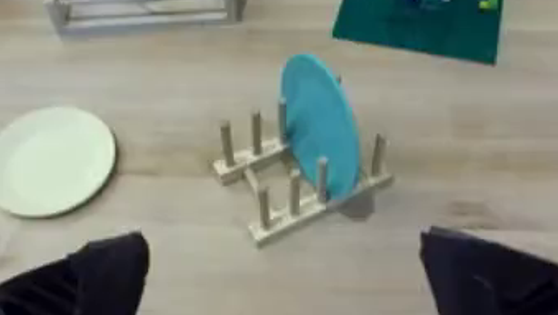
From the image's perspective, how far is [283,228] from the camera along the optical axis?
1.554 feet

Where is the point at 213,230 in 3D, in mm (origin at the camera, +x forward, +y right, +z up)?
(489, -54, -59)

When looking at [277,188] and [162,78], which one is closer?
[277,188]

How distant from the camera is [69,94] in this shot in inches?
22.75

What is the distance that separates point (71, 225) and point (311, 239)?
19.9cm

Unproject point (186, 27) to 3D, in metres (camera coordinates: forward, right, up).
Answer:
(0.625, -0.094, 0.132)

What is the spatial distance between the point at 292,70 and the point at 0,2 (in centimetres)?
37.3

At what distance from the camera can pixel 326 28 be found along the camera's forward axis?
0.619 m

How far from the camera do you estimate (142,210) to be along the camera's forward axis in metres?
0.502

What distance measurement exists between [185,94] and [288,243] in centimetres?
18.5

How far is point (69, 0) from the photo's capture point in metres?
0.620

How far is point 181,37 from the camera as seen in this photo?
0.617 metres

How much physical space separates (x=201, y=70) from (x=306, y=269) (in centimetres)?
23.3

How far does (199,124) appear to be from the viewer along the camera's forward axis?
0.553m

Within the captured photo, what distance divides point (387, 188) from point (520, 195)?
0.362 feet

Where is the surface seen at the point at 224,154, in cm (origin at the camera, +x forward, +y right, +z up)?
(49.3, -4.4, 0.2)

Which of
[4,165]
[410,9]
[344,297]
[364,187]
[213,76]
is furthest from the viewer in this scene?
[410,9]

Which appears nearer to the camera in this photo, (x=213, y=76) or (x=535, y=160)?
(x=535, y=160)

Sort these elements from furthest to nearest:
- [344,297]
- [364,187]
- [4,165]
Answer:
[4,165], [364,187], [344,297]

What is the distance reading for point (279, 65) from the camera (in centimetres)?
59.2

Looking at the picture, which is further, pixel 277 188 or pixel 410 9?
pixel 410 9

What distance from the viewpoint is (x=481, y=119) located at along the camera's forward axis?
1.790ft

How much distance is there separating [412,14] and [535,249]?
274 mm
